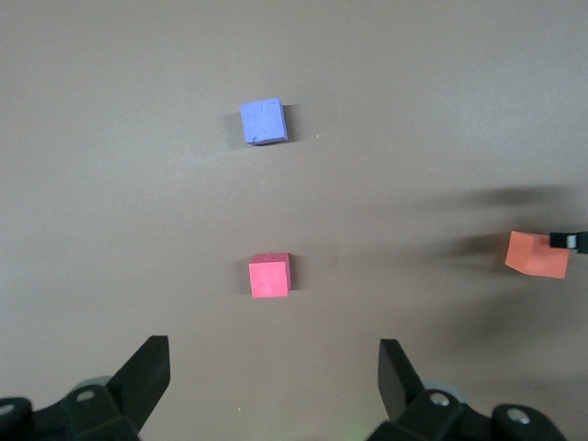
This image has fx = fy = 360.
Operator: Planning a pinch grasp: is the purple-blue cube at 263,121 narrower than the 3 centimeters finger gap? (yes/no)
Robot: no
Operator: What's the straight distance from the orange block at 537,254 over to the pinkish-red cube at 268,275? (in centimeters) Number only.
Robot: 41.9
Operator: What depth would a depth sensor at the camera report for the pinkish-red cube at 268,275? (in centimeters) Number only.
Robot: 57.2
